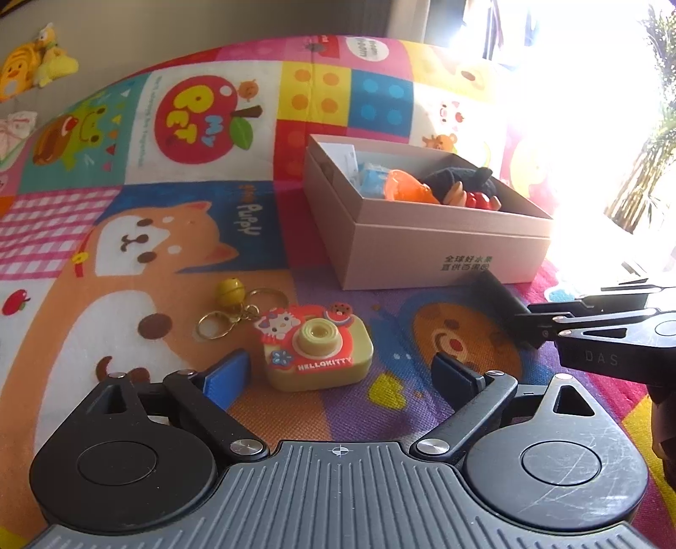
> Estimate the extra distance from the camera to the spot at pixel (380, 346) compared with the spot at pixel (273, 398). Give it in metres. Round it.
About 0.04m further away.
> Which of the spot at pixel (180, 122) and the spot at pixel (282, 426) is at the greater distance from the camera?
The spot at pixel (180, 122) is farther.
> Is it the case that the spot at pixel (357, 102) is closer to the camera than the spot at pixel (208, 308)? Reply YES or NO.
NO
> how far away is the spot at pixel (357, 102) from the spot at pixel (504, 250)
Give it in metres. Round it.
Roughly 0.30m in a straight line.
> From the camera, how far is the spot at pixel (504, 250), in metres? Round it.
About 0.23m.
